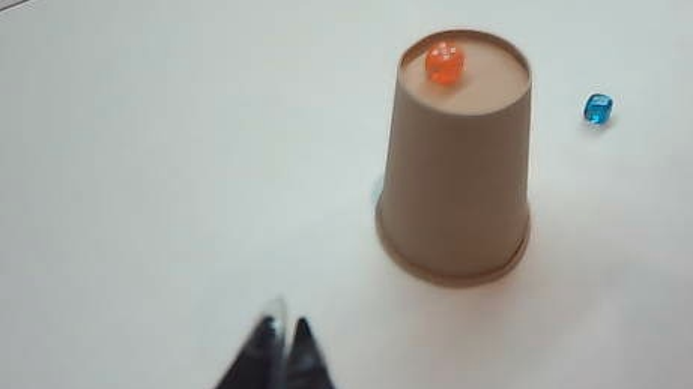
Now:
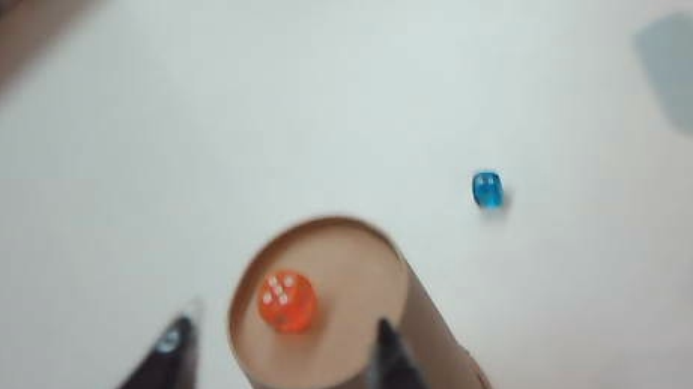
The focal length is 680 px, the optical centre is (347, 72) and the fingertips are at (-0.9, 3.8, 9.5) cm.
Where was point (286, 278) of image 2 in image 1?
[452, 48]
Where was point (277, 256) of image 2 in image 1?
[447, 40]
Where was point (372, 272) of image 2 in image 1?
[504, 77]
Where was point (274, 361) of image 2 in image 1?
[420, 90]
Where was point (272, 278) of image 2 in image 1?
[443, 44]
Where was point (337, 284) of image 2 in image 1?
[477, 72]
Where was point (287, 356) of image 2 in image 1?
[429, 92]
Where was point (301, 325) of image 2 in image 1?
[446, 80]
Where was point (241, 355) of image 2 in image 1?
[401, 77]
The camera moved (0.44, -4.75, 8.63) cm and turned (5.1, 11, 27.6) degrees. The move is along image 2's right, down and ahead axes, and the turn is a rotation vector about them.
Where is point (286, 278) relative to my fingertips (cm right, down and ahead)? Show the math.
Match in image 1: (452, 48)
Lens distortion: small
With the camera's turn undone = (452, 48) rotated by (-5.1, -11, -27.6) degrees = (317, 92)
Parallax in y = 92 - 278 = -186 px
Pixels from centre = 92 - 72 = 20 px
Depth = (focal length * move down - pixels from centre * move ahead) / parallax = (680 * (-4.75) - 20 * 8.63) / (-186) = (-3230 - 172.6) / (-186) = -3402.6 / (-186) = 18.3 cm
Right of the camera = (x - centre x) * depth / focal length = (286 - 347) * 18.3 / 680 = -1.6 cm
Down from the camera = (y - centre y) * depth / focal length = (278 - 72) * 18.3 / 680 = 5.5 cm
Offset = (right, down, depth) - fingertips = (-1.6, 5.5, 18.3) - (-0.9, 3.8, 9.5) = (-0.7, 1.7, 8.8) cm
Is that point where the fingertips would close? no
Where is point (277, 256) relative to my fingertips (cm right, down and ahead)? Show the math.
Match in image 1: (447, 40)
Lens distortion: small
With the camera's turn undone = (447, 40) rotated by (-5.1, -11, -27.6) degrees = (309, 87)
Parallax in y = 87 - 256 = -169 px
Pixels from centre = 87 - 72 = 15 px
Depth = (focal length * move down - pixels from centre * move ahead) / parallax = (680 * (-4.75) - 15 * 8.63) / (-169) = (-3230 - 129.45) / (-169) = -3359.45 / (-169) = 19.9 cm
Right of the camera = (x - centre x) * depth / focal length = (277 - 347) * 19.9 / 680 = -2.0 cm
Down from the camera = (y - centre y) * depth / focal length = (256 - 72) * 19.9 / 680 = 5.4 cm
Offset = (right, down, depth) - fingertips = (-2.0, 5.4, 19.9) - (-0.9, 3.8, 9.5) = (-1.1, 1.6, 10.4) cm
Is that point where the fingertips would close? no
